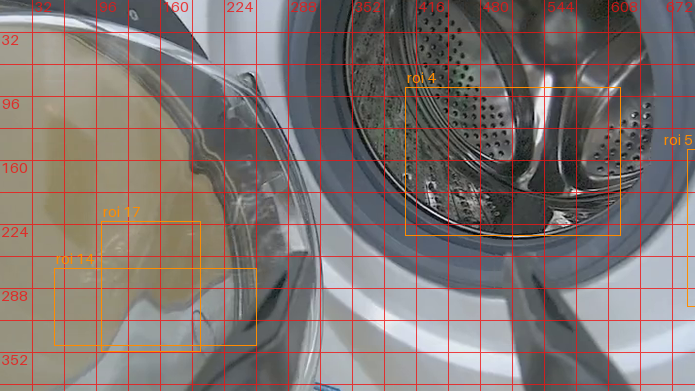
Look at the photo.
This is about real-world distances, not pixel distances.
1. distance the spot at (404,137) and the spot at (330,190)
Best guess: 12.5 inches.
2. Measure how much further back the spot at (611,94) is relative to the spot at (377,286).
By about 5.2 inches.
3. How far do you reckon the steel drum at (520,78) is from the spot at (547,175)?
Around 6.2 inches.
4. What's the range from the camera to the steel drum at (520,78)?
Maybe 27.7 inches.
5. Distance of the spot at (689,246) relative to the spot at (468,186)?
I get 18.5 inches.
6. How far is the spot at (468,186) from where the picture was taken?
I'd estimate 30.3 inches.
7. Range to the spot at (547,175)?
It's 29.2 inches away.
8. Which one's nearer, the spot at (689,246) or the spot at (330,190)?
The spot at (689,246), by the look of it.
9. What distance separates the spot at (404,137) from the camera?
30.4 inches or so.
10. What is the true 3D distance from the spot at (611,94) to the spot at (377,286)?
The distance is about 16.9 inches.
